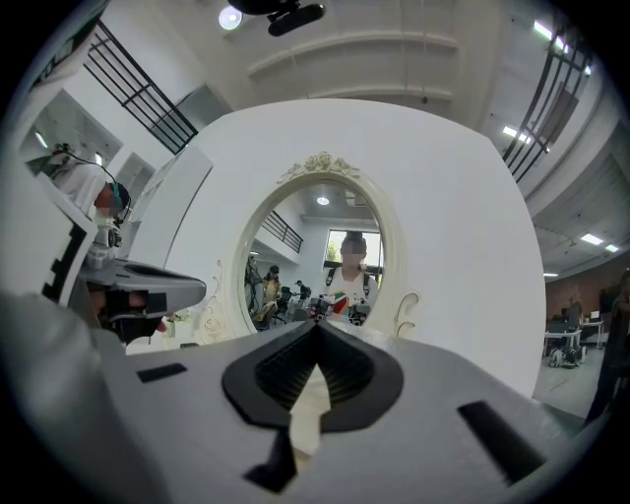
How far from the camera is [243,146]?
0.85 meters

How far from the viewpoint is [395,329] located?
0.27 meters

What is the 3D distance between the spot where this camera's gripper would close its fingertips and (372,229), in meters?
0.35

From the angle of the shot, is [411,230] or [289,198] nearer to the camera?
[411,230]

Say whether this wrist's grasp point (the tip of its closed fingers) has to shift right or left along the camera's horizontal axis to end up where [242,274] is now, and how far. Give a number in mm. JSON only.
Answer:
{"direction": "left", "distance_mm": 242}

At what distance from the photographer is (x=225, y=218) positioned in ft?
1.92

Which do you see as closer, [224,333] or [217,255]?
[224,333]

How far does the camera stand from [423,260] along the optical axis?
315 millimetres

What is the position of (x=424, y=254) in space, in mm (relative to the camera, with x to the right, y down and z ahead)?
(267, 15, 319)

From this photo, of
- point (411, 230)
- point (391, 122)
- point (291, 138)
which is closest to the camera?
point (411, 230)

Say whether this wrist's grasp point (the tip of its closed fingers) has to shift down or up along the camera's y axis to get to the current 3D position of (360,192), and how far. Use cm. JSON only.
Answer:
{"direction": "up", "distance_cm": 22.5}

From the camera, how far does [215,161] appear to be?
0.95m

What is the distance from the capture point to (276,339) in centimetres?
8.0

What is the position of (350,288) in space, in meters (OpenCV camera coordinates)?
(0.087, 0.103, 0.364)

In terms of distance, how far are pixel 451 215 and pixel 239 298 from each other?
68.3 centimetres

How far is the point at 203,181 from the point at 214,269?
2.793 ft

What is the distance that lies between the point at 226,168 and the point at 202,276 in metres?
0.69

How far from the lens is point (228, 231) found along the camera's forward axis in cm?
54.1

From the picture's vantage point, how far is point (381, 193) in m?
0.39

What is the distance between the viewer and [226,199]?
64.3cm

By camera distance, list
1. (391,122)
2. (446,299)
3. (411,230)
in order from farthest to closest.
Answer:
(391,122)
(411,230)
(446,299)

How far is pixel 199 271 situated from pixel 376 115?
1.14 metres

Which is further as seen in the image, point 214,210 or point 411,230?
point 214,210

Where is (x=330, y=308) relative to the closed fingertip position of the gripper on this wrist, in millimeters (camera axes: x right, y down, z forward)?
(41, 101, 255)

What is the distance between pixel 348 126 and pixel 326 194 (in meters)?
0.42

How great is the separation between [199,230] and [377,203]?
821mm

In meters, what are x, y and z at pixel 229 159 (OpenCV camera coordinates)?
(-0.592, -0.604, 0.835)
